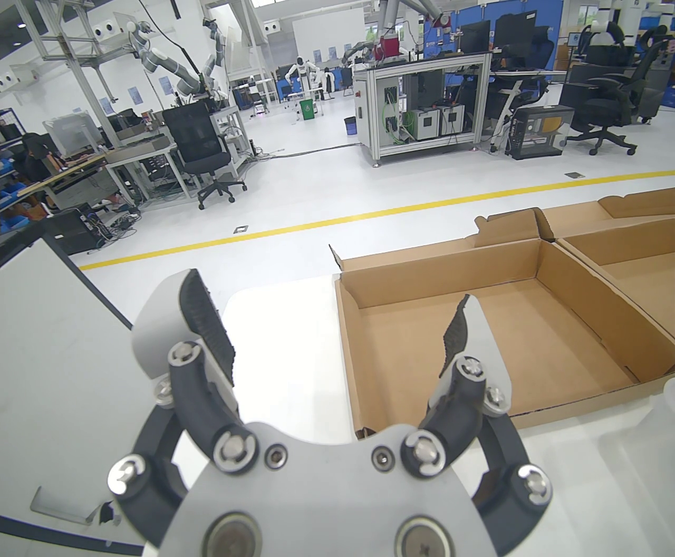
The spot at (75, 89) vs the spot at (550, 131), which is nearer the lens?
spot at (550, 131)
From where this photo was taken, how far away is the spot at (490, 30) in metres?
2.49
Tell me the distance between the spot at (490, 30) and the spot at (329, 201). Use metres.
2.63
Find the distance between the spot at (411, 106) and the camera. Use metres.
2.91
